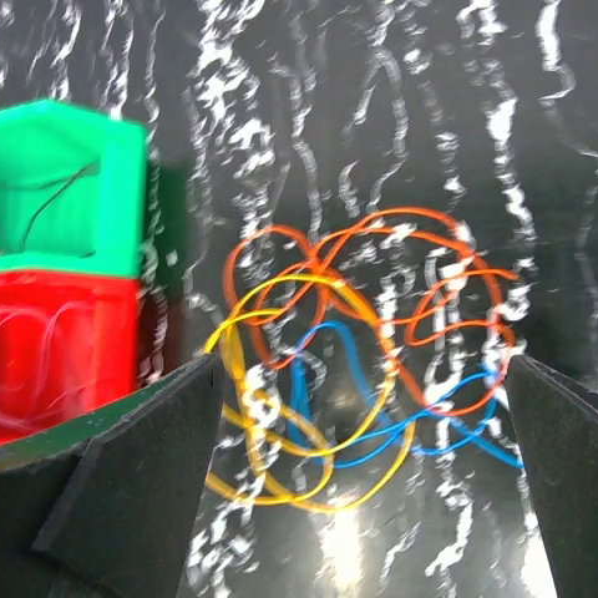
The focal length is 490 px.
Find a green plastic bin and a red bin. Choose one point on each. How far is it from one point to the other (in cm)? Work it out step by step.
Green plastic bin: pixel (56, 171), depth: about 42.0 cm
Red bin: pixel (50, 335), depth: about 40.4 cm
Gap in the image plane: about 14.2 cm
Depth gap = 42.0 - 40.4 = 1.6 cm
Straight-line distance = sqrt(gap in the image plane^2 + depth gap^2) = sqrt(14.2^2 + 1.6^2) = 14.3 cm
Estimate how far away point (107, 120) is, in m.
0.36
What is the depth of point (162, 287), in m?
0.38
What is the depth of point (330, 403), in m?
0.33
